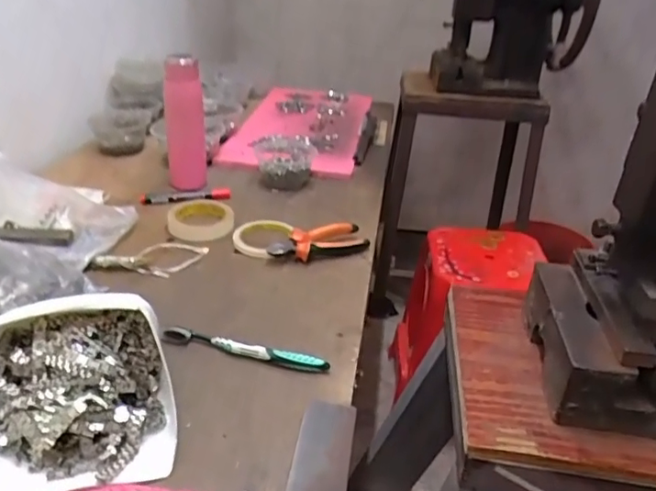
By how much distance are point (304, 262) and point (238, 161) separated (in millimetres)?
360

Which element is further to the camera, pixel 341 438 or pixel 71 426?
pixel 341 438

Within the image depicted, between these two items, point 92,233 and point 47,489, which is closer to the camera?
point 47,489

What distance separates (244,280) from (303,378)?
18.4 centimetres

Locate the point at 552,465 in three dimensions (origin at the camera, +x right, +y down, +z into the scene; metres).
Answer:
(0.223, 0.219, 0.556)

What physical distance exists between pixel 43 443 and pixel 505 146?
162.0 cm

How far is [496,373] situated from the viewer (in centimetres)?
64.7

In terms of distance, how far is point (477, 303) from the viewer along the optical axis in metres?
0.779

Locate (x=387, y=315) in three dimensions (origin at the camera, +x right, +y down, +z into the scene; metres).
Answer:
(0.197, 0.231, 1.847)

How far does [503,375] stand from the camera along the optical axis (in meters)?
0.644

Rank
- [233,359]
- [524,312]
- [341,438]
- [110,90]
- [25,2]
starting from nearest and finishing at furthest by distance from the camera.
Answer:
[341,438] < [233,359] < [524,312] < [25,2] < [110,90]

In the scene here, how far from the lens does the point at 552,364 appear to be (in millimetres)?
609

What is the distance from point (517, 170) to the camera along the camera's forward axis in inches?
72.53

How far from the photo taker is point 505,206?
2.027 metres

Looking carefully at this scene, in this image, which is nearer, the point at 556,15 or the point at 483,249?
the point at 483,249

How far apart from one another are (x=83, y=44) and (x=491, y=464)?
1.054 metres

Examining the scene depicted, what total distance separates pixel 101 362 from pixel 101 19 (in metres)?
0.984

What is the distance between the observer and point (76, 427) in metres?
0.458

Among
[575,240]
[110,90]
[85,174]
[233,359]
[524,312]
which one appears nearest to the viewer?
[233,359]

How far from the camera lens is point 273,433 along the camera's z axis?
1.697ft

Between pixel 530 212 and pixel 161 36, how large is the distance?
4.867ft

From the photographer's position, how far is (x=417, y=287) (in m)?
1.501

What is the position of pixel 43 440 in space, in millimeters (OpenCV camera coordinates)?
(-231, 158, 451)
